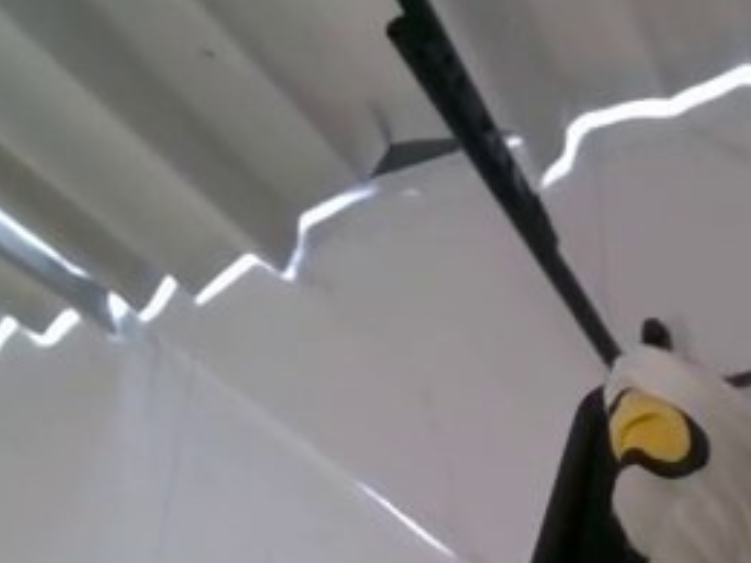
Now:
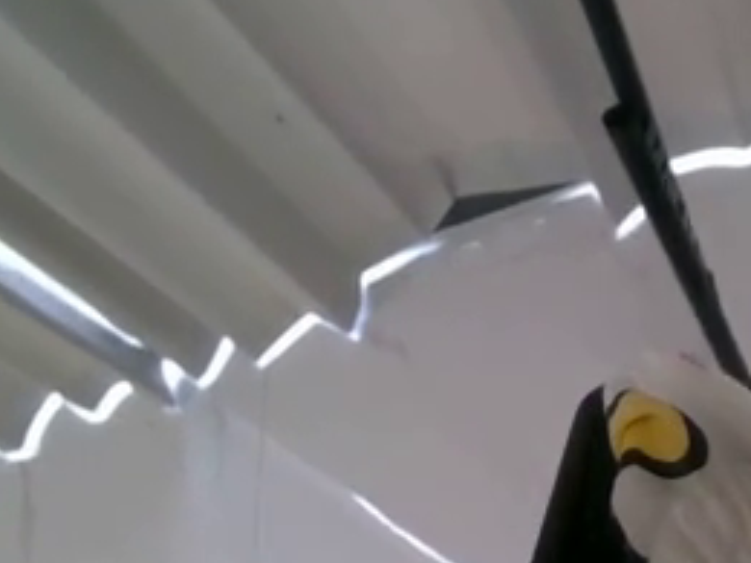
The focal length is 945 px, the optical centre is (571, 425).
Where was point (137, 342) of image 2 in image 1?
[84, 274]
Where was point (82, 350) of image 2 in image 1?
[34, 280]
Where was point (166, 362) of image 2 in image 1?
[112, 295]
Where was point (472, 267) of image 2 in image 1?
[406, 212]
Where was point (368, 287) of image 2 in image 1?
[305, 229]
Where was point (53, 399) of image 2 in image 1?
[6, 323]
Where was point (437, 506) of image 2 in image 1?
[345, 438]
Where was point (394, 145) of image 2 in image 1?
[327, 89]
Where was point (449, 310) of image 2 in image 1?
[377, 253]
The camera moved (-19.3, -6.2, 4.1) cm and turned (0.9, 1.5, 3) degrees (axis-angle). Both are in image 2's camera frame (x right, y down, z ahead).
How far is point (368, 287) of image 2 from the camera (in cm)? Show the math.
Same point in image 1: (305, 229)
Lens distortion: small
With the camera's turn undone = (305, 229) rotated by (-0.9, -1.5, -3) degrees = (269, 258)
Disparity in x = 269 - 368 = -99 px
Pixels from centre = 269 - 571 = -302 px
Depth = (focal length · move right - pixels from centre · move ahead) / disparity = (945 · (-19.3) - (-302) · 4.1) / (-99) = (-18238.5 - (-1238.2)) / (-99) = -17000.3 / (-99) = 171.7 cm
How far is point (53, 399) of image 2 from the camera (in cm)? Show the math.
Same point in image 1: (6, 323)
Lens distortion: small
With the camera's turn undone = (6, 323) rotated by (-0.9, -1.5, -3) degrees = (-32, 367)
Disparity in x = -32 - 53 = -85 px
Pixels from centre = -32 - 571 = -603 px
Depth = (focal length · move right - pixels from centre · move ahead) / disparity = (945 · (-19.3) - (-603) · 4.1) / (-85) = (-18238.5 - (-2472.3)) / (-85) = -15766.2 / (-85) = 185.5 cm
